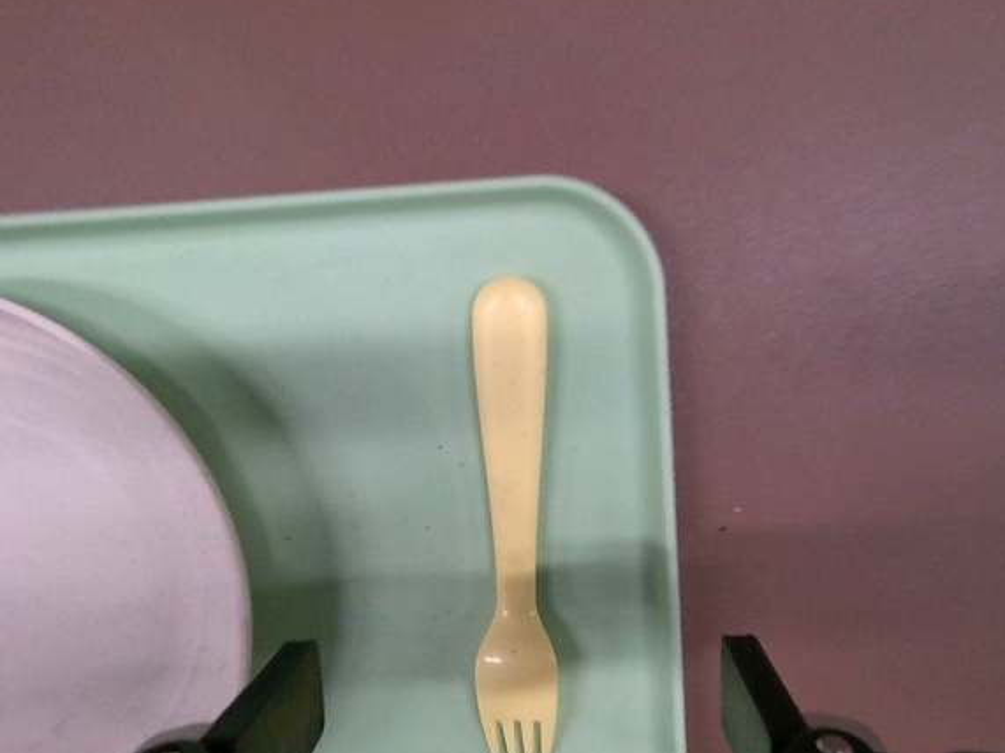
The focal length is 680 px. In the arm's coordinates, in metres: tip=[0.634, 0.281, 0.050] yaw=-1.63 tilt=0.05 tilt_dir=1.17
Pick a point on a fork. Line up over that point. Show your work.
Fork: at (511, 525)
Going straight down, the gripper lands at: (538, 580)
Gap right in the image ≈ -0.008 m
Gap up in the image ≈ 0.019 m
Image right, in the arm's axes = (cos(yaw), sin(yaw)) = (cos(-1.63), sin(-1.63)) = (-0.059, -0.998)
Image up, in the arm's axes = (-sin(yaw), cos(yaw)) = (0.998, -0.059)
Move = gap right * image right + gap up * image up = -0.008 * (-0.059, -0.998) + 0.019 * (0.998, -0.059) = (0.019, 0.007) m
New position = tip + move = (0.634, 0.281) + (0.019, 0.007) = (0.653, 0.288) m
Length of the move = sqrt(0.019^2 + 0.007^2) = 0.02025 m
Lined up before moving (within 0.02 m)? 0.02025 >= 0.02, so no
